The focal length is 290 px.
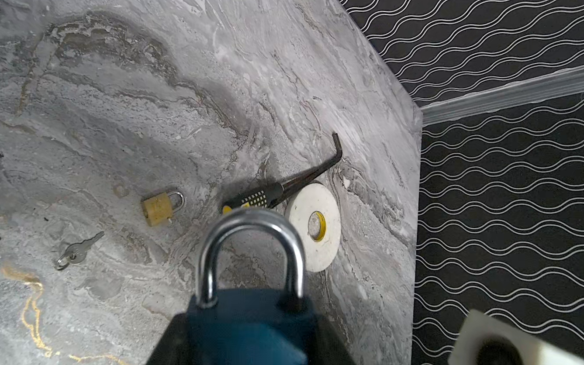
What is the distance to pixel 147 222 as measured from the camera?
26.5 cm

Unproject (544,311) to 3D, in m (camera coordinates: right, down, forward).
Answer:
(0.429, 0.207, 0.588)

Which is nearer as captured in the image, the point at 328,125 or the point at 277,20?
the point at 277,20

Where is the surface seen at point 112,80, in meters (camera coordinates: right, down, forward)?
(-0.169, -0.089, 0.251)

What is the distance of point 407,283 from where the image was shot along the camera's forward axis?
0.67 meters

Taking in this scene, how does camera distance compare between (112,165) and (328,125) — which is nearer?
(112,165)

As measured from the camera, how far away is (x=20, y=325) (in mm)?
196

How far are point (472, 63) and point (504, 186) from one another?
261mm

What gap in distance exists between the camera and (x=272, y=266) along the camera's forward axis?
1.268 ft

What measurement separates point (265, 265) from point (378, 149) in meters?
0.36

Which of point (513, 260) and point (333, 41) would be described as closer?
point (333, 41)

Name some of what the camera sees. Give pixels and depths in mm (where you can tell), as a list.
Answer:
- blue padlock [251,354]: 82 mm
- marble table [21,99]: 200 mm
- brass padlock [160,208]: 269 mm
- screwdriver [251,199]
- ring [62,262]

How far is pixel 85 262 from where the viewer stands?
229 mm

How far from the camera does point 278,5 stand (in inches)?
17.04

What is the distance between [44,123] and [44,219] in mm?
72

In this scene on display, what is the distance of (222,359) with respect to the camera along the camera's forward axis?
8.1 centimetres

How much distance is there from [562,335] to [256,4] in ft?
2.28

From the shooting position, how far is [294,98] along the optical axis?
0.45 m
